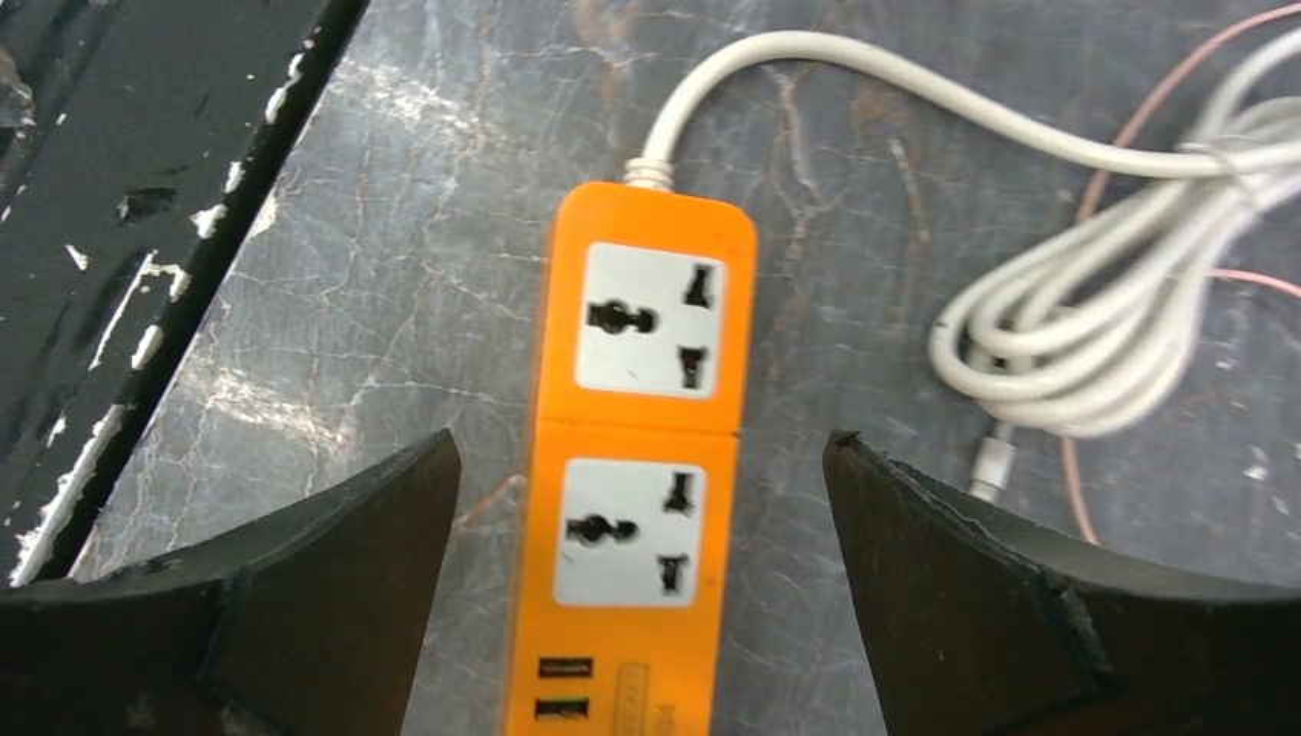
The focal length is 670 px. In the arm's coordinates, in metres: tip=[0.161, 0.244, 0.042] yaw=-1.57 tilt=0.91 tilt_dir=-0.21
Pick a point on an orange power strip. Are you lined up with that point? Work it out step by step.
Orange power strip: pixel (643, 328)
Spot straight below the gripper: (635, 442)
Error right in the picture ≈ 0.002 m
Error up in the picture ≈ 0.026 m
Picture right, in the arm's axes = (cos(yaw), sin(yaw)) = (cos(-1.57), sin(-1.57)) = (0.001, -1.000)
Picture up, in the arm's axes = (-sin(yaw), cos(yaw)) = (1.000, 0.001)
Move = error right * picture right + error up * picture up = 0.002 * (0.001, -1.000) + 0.026 * (1.000, 0.001) = (0.026, -0.002) m
Target = tip + move = (0.161, 0.244) + (0.026, -0.002) = (0.187, 0.242) m
Length of the move = sqrt(0.026^2 + (-0.002)^2) = 0.026 m
Lined up (within 0.02 m)? 0.026 >= 0.02, so no
